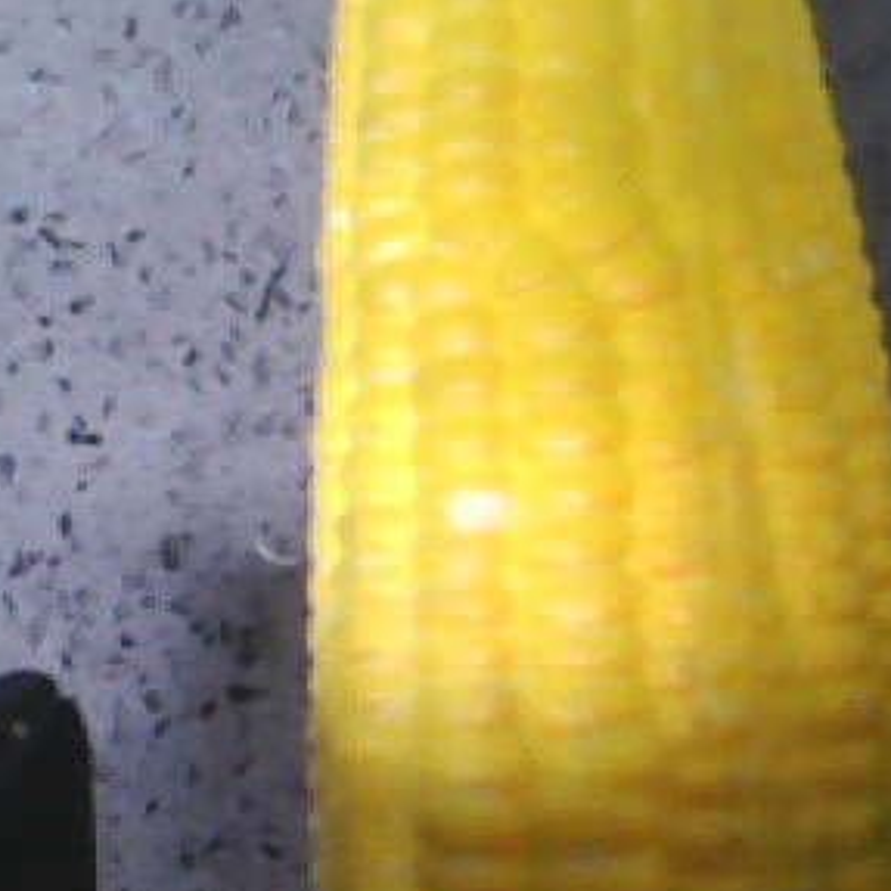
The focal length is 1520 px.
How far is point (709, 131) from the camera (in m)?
0.111
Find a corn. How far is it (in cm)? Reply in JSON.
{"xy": [634, 824], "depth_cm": 9.8}
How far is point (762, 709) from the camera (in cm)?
10.2
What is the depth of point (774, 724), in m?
0.101
